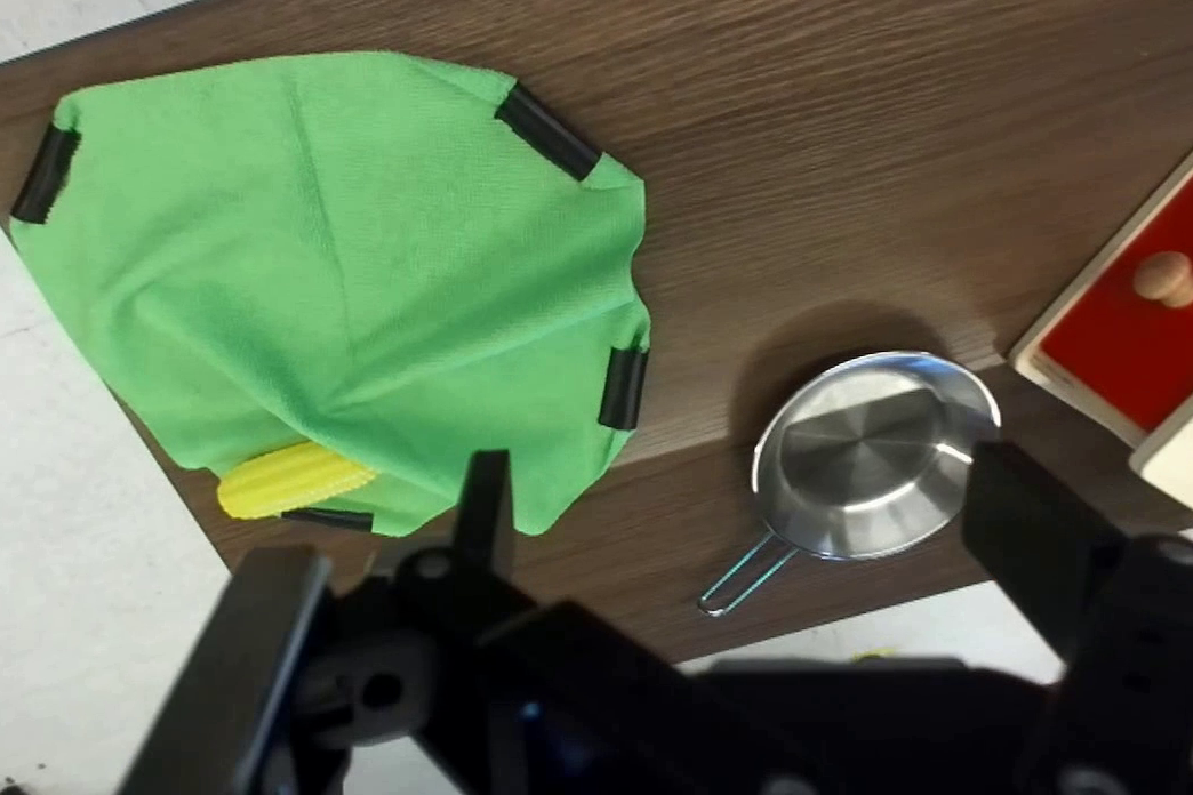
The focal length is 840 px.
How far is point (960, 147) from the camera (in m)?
0.387
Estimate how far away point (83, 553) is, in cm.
121.7
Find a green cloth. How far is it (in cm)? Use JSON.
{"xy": [334, 273], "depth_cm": 38.7}
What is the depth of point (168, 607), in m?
1.292
